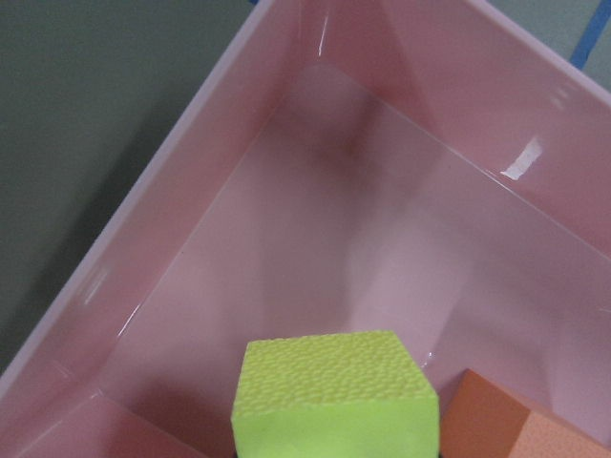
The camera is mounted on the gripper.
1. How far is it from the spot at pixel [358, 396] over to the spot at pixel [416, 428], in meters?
~0.017 m
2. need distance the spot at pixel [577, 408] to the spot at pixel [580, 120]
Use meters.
My estimate is 0.182 m.
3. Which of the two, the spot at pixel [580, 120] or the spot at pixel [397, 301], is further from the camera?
The spot at pixel [397, 301], by depth.
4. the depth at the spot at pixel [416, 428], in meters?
0.118 m.
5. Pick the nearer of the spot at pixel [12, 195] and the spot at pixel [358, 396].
The spot at pixel [358, 396] is in front.
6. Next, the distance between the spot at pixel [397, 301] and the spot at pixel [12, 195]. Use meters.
Estimated: 0.220 m.
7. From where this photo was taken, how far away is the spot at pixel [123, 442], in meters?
It's about 0.216 m away.
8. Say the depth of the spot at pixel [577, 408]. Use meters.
Close to 0.264 m.
